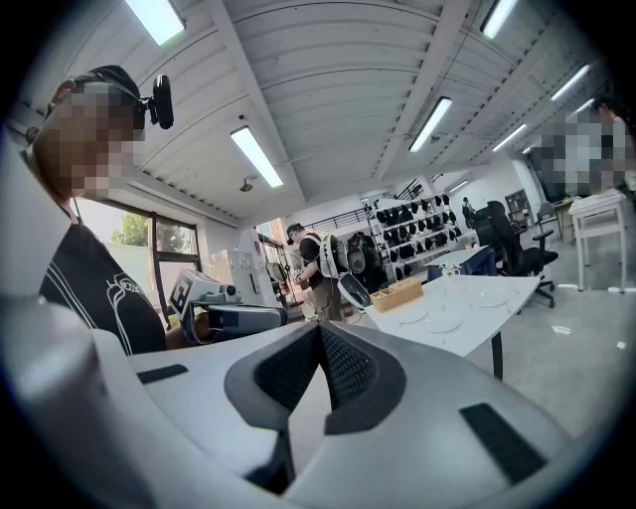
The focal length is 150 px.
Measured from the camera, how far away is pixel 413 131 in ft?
6.607

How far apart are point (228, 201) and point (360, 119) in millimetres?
2873

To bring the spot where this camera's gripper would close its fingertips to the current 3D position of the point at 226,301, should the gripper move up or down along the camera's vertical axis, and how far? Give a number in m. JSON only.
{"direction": "down", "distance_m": 0.034}

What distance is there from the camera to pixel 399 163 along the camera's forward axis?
3216 mm

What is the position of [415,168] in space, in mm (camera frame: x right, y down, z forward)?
(2700, -2281, 3553)

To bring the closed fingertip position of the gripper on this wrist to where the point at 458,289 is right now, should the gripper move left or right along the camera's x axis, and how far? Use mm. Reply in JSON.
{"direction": "right", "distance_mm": 765}

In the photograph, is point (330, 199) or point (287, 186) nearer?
point (287, 186)

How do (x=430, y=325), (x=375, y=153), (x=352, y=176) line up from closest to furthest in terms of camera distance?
(x=430, y=325) < (x=375, y=153) < (x=352, y=176)

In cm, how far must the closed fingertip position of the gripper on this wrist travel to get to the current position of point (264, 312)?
9.0

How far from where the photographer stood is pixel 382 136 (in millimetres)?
2200

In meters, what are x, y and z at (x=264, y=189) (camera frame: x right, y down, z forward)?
(-1.150, -1.216, 2.855)

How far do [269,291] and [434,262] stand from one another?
346.9 cm

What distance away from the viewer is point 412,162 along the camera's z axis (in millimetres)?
3270

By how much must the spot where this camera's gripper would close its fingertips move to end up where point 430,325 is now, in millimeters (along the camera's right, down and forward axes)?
(440, 251, 369)

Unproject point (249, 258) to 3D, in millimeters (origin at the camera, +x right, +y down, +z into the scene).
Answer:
(-1591, 232, 3172)

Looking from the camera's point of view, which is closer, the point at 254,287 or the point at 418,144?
the point at 418,144

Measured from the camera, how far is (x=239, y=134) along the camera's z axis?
1.167m

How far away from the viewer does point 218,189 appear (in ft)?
7.577

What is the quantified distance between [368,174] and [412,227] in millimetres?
1719

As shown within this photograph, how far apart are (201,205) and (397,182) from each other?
15.316 feet

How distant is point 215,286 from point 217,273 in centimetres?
280.0

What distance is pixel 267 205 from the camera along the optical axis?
3.558 metres

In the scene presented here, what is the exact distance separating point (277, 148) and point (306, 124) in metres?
0.508

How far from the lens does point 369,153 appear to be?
266.6 cm

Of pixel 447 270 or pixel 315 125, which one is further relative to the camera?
pixel 315 125

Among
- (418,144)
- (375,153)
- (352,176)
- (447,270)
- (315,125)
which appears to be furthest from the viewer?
(352,176)

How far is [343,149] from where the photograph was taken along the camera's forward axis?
2400mm
